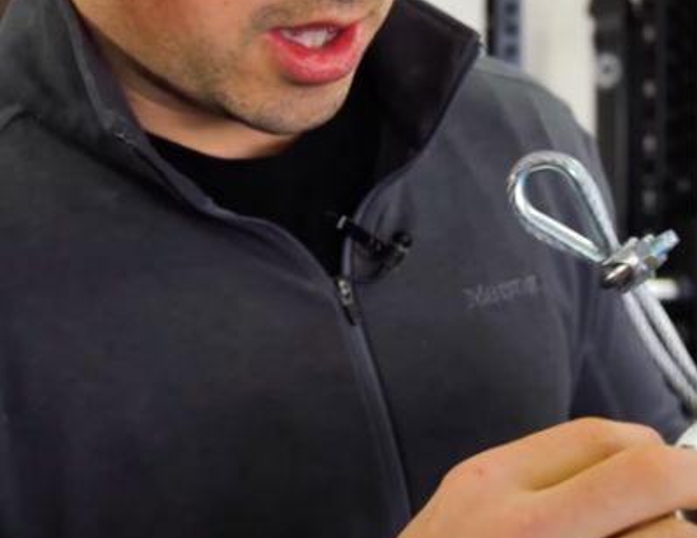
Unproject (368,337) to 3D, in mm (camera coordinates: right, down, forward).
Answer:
(14, 53, 760)

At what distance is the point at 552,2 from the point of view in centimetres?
328

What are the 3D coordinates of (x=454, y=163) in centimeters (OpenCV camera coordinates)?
(10, -10, 88)

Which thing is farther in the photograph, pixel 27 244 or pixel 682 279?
pixel 682 279

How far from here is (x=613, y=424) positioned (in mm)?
494

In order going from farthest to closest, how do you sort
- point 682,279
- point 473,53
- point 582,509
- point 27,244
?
1. point 682,279
2. point 473,53
3. point 27,244
4. point 582,509

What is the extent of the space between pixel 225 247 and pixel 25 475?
0.22m

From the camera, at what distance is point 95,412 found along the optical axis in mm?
662

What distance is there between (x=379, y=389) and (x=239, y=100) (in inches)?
10.0

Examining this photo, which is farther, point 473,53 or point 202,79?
point 473,53

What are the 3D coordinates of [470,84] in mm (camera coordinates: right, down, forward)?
(121, -187, 958)

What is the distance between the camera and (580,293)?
37.5 inches

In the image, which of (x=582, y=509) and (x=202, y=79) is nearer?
(x=582, y=509)

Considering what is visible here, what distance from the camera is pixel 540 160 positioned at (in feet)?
1.87

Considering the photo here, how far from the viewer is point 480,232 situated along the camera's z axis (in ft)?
2.81

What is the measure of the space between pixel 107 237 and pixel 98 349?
83mm

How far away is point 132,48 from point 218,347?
0.23 metres

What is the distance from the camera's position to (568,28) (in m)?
3.29

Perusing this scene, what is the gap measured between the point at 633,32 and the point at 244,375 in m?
2.02

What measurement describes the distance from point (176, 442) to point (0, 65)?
333 millimetres

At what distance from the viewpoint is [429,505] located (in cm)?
49

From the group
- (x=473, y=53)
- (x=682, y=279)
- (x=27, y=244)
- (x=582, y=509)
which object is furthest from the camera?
(x=682, y=279)

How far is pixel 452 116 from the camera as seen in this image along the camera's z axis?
922mm
